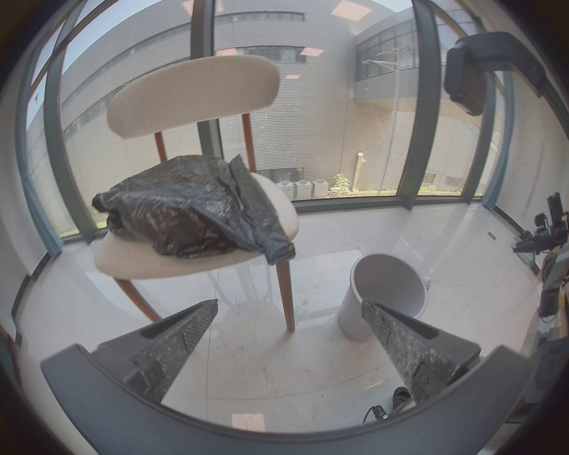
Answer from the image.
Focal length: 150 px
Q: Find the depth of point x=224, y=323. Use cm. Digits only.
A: 49.3
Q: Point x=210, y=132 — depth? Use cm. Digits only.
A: 61.5
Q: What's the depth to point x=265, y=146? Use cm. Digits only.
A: 85.8
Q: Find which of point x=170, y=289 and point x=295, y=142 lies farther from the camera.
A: point x=295, y=142
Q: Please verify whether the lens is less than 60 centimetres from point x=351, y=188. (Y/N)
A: N.
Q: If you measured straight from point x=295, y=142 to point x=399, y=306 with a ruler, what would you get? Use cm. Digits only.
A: 96.0
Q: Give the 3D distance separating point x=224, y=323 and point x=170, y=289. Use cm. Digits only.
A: 33.1
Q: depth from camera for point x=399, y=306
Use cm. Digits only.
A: 37.7
